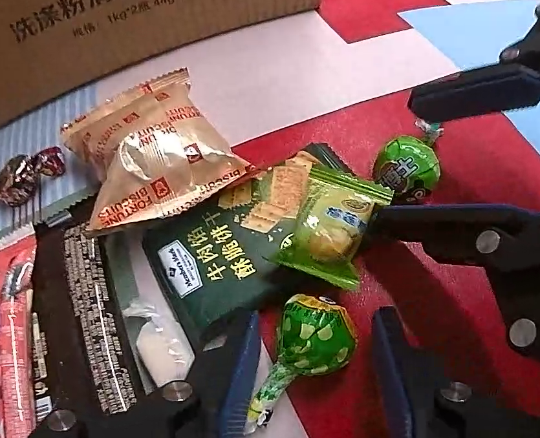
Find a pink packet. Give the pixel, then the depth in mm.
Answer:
(3,346), 112 mm

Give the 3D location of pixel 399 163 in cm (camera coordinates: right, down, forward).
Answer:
(4.6, -2.0, 13.6)

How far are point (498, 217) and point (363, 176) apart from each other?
7.4 centimetres

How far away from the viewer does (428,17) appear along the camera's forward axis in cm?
22.2

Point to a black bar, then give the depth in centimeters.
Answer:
(87, 320), 12.4 centimeters

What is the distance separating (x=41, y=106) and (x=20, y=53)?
0.043 metres

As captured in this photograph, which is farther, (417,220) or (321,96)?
(321,96)

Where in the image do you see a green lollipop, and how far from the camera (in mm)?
(313, 336), 108 mm

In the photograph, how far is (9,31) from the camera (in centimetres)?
16.1

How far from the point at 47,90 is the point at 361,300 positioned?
8.20 inches

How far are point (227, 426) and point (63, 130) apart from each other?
0.505 ft

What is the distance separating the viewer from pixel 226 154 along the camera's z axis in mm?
145

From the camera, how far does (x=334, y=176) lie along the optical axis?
0.467ft

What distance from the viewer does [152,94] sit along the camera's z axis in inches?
6.06

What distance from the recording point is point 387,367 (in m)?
0.095

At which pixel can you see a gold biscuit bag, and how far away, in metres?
(155, 159), 0.136 metres

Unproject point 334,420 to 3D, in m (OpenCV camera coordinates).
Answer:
(0.019, 0.065, 0.115)

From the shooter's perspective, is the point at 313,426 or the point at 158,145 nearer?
the point at 313,426

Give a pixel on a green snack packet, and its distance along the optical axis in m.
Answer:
(330, 227), 0.123 m

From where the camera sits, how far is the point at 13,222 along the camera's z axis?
0.171 m

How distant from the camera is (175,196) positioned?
140 mm

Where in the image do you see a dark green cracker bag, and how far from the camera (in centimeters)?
(223,249), 13.8 centimeters

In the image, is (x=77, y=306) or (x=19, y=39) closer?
(x=77, y=306)
